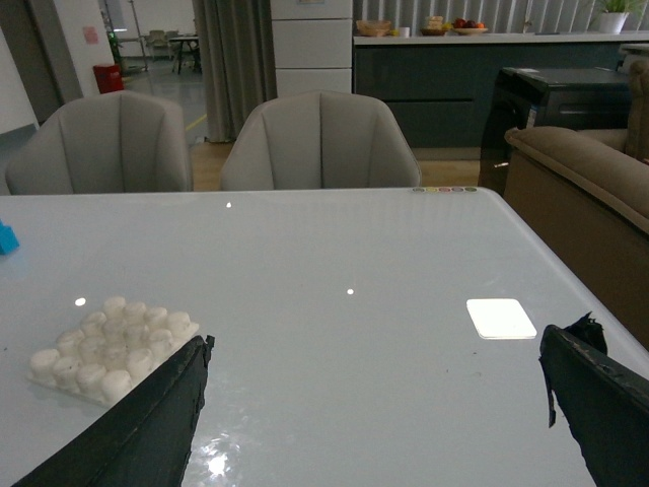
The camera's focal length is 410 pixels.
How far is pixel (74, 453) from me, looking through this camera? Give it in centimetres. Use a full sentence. Looking through the camera, pixel (74, 453) is about 6.4 centimetres away.
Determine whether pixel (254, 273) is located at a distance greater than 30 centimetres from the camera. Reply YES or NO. YES
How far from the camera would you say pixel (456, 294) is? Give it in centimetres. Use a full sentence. Pixel (456, 294) has a depth from the camera of 55.6 centimetres.
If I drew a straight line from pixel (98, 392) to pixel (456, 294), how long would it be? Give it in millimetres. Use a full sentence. The 3D distance between pixel (98, 392) and pixel (456, 294) comes to 441 millimetres.
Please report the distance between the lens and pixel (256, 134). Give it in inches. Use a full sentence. From the lens, pixel (256, 134) is about 39.1 inches away.
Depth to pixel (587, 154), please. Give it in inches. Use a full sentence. From the viewpoint of this photo, pixel (587, 154) is 49.2 inches away.
